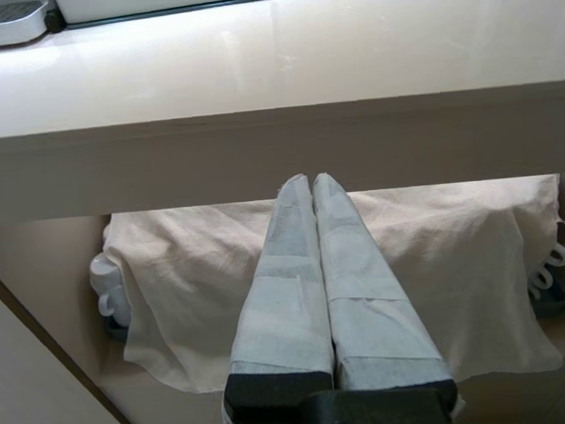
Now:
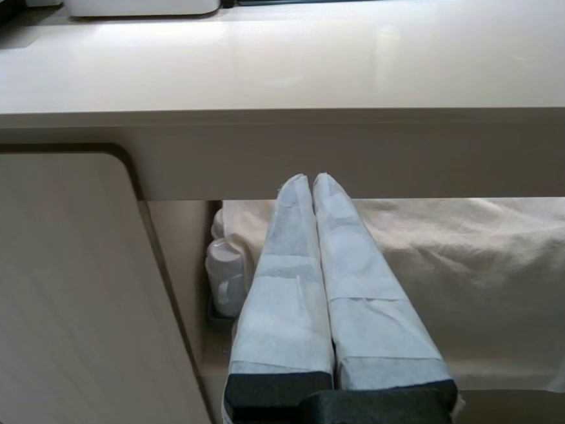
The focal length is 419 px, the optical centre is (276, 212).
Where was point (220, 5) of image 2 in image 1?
[47, 31]
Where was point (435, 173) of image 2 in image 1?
[199, 181]
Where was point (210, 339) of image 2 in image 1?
[112, 349]
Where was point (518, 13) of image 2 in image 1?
[328, 9]
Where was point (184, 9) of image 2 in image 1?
[4, 40]
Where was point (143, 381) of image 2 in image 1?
[40, 394]
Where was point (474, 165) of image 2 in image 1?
[232, 170]
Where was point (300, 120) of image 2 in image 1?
[41, 144]
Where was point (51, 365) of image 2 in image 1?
out of view
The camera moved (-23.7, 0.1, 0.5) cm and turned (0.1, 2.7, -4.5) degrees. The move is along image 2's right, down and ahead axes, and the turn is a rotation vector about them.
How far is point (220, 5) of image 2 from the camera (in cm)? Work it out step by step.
Match in image 1: (47, 31)
Lens distortion: small
Corrected for the turn = (47, 31) rotated by (-0.1, -2.7, 4.5) degrees = (36, 8)
Shift in x = 36 − 220 = -184 px
Pixels from centre = 36 − 276 = -240 px
Depth = (focal length × move right − pixels from centre × move ahead) / shift = (419 × (-23.7) − (-240) × 0.5) / (-184) = (-9930.3 − (-120)) / (-184) = -9810.3 / (-184) = 53.3 cm
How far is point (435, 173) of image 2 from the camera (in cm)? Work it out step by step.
Match in image 1: (199, 181)
Lens distortion: small
Corrected for the turn = (199, 181) rotated by (-0.1, -2.7, 4.5) degrees = (181, 175)
Shift in x = 181 − 435 = -254 px
Pixels from centre = 181 − 276 = -95 px
Depth = (focal length × move right − pixels from centre × move ahead) / shift = (419 × (-23.7) − (-95) × 0.5) / (-254) = (-9930.3 − (-47.5)) / (-254) = -9882.8 / (-254) = 38.9 cm
